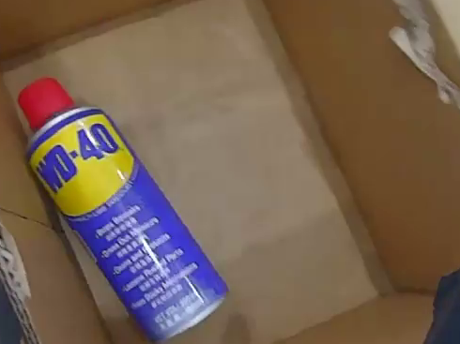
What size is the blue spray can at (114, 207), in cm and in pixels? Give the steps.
True size ≈ 19.3 cm
Edge pixels: (29, 84), (195, 323)
Size in pixels = √((195 - 29)² + (323 - 84)²) = 291 px
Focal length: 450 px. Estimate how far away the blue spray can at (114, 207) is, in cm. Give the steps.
Distance = focal length · true size / size in pixels = 450 · 19.3 / 291 = 29.8 cm
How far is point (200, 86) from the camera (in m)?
0.356
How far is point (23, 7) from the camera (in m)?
0.296
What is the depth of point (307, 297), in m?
0.350
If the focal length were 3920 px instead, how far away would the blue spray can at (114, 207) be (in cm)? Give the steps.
Distance = focal length · true size / size in pixels = 3920 · 19.3 / 291 = 260.0 cm
